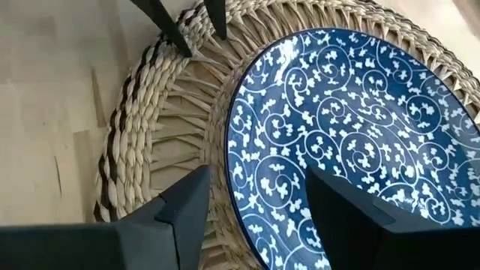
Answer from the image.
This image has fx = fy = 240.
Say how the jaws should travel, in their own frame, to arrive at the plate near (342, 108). 73 mm right / 7 mm up / 98 mm forward.
